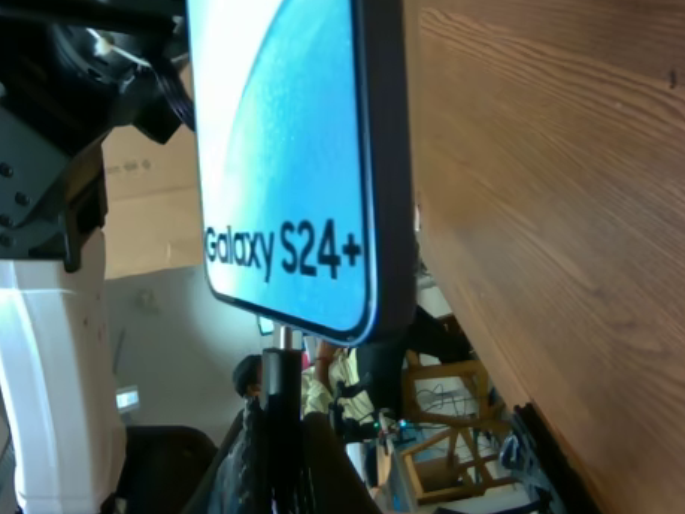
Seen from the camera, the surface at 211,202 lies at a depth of 117 mm.
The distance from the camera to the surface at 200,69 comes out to 116 mm.
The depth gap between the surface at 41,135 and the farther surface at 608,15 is 139 mm.
